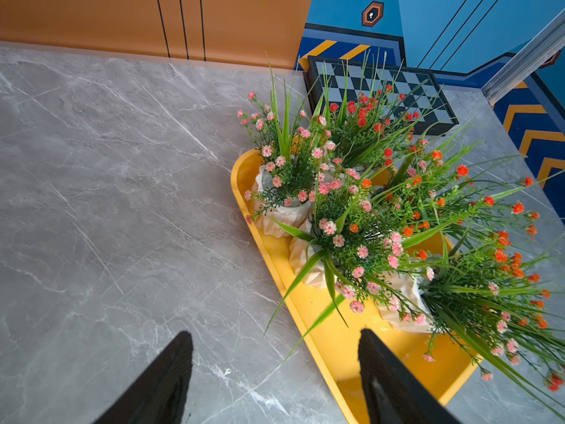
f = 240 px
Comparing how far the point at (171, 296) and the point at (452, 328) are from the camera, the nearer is the point at (452, 328).
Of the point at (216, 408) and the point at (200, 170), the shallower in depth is the point at (216, 408).
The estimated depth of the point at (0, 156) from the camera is 324 millimeters.
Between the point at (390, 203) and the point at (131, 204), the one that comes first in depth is the point at (390, 203).
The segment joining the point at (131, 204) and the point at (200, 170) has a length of 108 millimeters.
